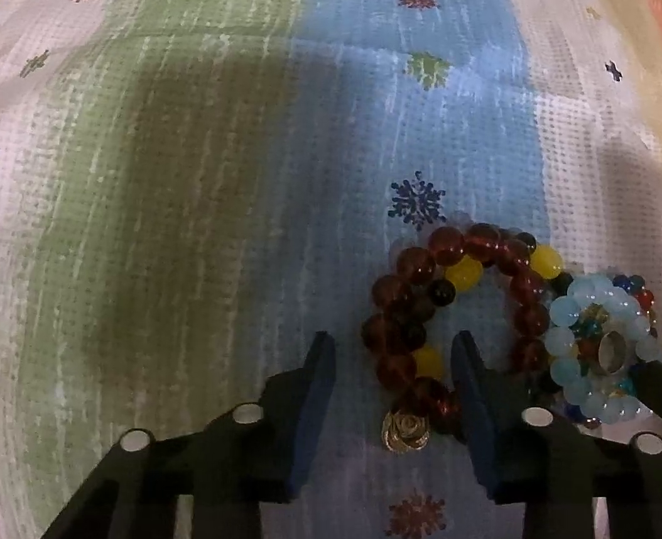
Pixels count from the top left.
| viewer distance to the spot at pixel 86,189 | 4.6 inches |
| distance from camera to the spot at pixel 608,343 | 5.2 inches |
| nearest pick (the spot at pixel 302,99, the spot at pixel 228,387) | the spot at pixel 228,387 |
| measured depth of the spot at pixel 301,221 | 5.1 inches |
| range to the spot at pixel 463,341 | 4.1 inches |
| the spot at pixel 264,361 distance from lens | 4.6 inches |
